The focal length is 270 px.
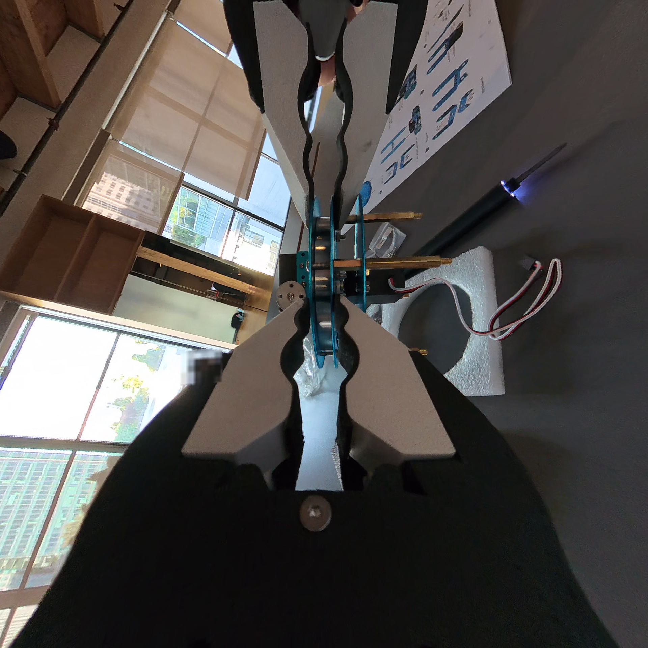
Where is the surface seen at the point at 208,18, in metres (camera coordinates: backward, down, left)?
(-4.279, -4.805, 1.814)

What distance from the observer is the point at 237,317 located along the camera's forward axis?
3.97 m

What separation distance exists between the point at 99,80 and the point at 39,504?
4.54m

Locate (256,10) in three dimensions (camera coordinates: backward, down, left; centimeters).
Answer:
(-12.5, -14.4, 3.1)

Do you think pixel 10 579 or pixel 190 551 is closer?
pixel 190 551

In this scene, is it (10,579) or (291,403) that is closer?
(291,403)

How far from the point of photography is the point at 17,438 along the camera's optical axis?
2.49 meters

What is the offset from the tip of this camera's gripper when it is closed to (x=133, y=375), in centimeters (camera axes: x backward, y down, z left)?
(-290.8, 59.4, 214.1)

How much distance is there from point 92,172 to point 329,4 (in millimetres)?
4156

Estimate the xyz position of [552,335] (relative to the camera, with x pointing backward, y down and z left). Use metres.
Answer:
(-0.171, 0.008, -0.144)

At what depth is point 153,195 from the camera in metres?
3.35

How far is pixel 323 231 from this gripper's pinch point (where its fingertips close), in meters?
0.04

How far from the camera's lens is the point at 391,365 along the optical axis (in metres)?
0.09

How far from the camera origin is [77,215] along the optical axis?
2707mm

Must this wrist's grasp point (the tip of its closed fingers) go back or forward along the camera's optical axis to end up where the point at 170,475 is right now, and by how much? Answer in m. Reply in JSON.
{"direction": "back", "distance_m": 0.093}

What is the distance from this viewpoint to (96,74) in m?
3.16

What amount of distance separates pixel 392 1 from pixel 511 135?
0.17 meters

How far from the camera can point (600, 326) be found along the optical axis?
153 mm

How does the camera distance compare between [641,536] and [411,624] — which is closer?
[411,624]

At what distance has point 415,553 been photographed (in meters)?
0.04

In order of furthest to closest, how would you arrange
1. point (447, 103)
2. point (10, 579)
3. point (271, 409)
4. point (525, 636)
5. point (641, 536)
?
point (10, 579) → point (447, 103) → point (641, 536) → point (271, 409) → point (525, 636)

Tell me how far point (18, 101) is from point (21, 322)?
226.4 cm

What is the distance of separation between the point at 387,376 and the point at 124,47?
5.41 metres

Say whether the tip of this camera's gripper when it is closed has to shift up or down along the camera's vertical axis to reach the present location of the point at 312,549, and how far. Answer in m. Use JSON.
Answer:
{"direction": "down", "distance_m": 0.052}

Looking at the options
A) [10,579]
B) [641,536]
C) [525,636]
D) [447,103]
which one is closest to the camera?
[525,636]

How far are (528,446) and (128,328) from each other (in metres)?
3.56

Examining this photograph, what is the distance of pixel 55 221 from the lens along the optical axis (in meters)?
2.70
